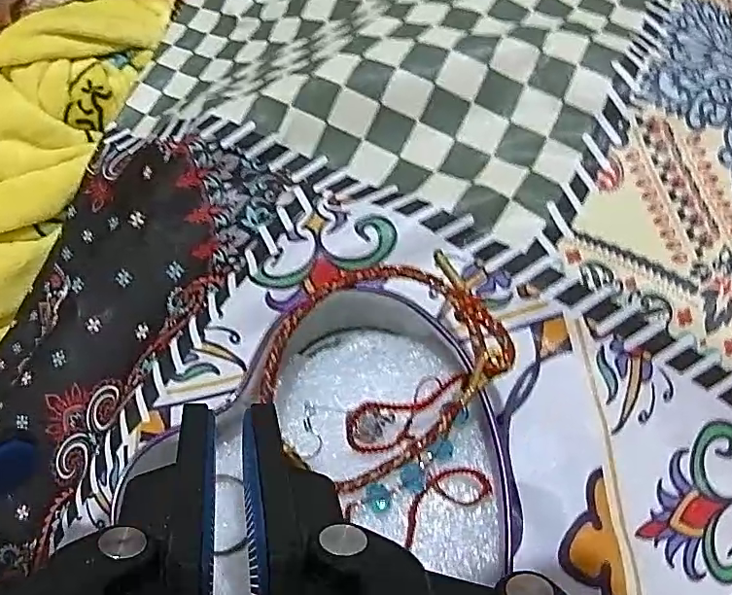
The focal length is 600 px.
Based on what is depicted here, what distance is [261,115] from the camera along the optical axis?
0.701 feet

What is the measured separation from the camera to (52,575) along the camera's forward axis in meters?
0.065

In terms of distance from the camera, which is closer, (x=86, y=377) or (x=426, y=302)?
(x=426, y=302)

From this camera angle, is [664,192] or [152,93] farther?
[152,93]

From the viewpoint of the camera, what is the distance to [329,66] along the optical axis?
0.213m

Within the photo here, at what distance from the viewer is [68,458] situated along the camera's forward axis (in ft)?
0.663

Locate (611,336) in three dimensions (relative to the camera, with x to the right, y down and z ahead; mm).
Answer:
(75, 12, 171)

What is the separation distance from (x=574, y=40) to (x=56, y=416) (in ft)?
0.797

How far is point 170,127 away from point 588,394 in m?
0.195

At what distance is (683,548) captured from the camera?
0.147 metres

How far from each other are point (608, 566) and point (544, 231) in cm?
10.2

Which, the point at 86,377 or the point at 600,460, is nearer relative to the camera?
the point at 600,460

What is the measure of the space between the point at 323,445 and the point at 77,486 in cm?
9.8

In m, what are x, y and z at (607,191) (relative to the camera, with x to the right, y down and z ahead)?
(0.082, -0.033, 0.187)

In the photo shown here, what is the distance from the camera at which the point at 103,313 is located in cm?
21.9

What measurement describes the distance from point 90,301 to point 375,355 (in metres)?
0.129

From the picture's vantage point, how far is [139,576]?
0.070 meters

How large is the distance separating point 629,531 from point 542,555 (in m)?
0.027

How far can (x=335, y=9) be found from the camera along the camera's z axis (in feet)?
0.871

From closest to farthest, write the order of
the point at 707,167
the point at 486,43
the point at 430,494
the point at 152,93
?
the point at 430,494 < the point at 707,167 < the point at 486,43 < the point at 152,93

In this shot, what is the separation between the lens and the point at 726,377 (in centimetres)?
15.4

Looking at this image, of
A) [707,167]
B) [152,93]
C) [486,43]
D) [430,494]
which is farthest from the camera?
[152,93]

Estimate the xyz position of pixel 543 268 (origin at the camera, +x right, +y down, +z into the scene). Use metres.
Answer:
(0.056, -0.008, 0.182)
